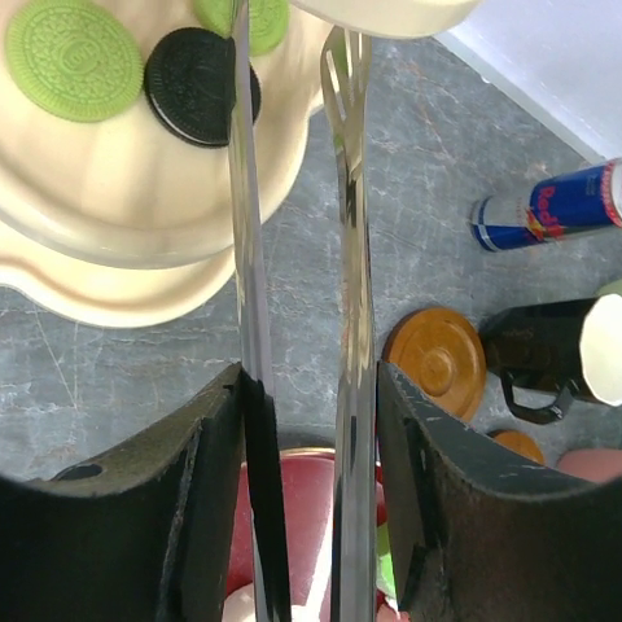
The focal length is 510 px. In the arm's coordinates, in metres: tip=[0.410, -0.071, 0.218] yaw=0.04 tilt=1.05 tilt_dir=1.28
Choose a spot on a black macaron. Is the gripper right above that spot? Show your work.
Black macaron: pixel (189, 68)
Spot straight below the gripper: (158, 369)
Offset right in the image ≈ -0.023 m, after correcting for the viewing angle (in raw pixels, the point is right of the landing spot)
Offset up in the image ≈ 0.119 m
Image right, in the arm's axes = (cos(yaw), sin(yaw)) = (cos(0.04), sin(0.04)) = (0.999, 0.040)
Image up, in the arm's axes = (-sin(yaw), cos(yaw)) = (-0.040, 0.999)
Move = offset right * image right + offset up * image up = -0.023 * (0.999, 0.040) + 0.119 * (-0.040, 0.999) = (-0.028, 0.118) m
Goal = tip + move = (0.410, -0.071) + (-0.028, 0.118) = (0.382, 0.047) m
Distance to move = sqrt((-0.028)^2 + 0.118^2) = 0.121 m
Lined up (within 0.02 m)? 0.121 >= 0.02, so no
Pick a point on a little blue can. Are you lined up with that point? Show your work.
Little blue can: pixel (608, 195)
Spot straight below the gripper: (158, 369)
Offset right in the image ≈ 0.276 m
Offset up in the image ≈ 0.120 m
Image right, in the arm's axes = (cos(yaw), sin(yaw)) = (cos(0.04), sin(0.04)) = (0.999, 0.040)
Image up, in the arm's axes = (-sin(yaw), cos(yaw)) = (-0.040, 0.999)
Move = offset right * image right + offset up * image up = 0.276 * (0.999, 0.040) + 0.120 * (-0.040, 0.999) = (0.271, 0.131) m
Goal = tip + move = (0.410, -0.071) + (0.271, 0.131) = (0.681, 0.060) m
Distance to move = sqrt(0.271^2 + 0.131^2) = 0.301 m
Lined up (within 0.02 m)? 0.301 >= 0.02, so no
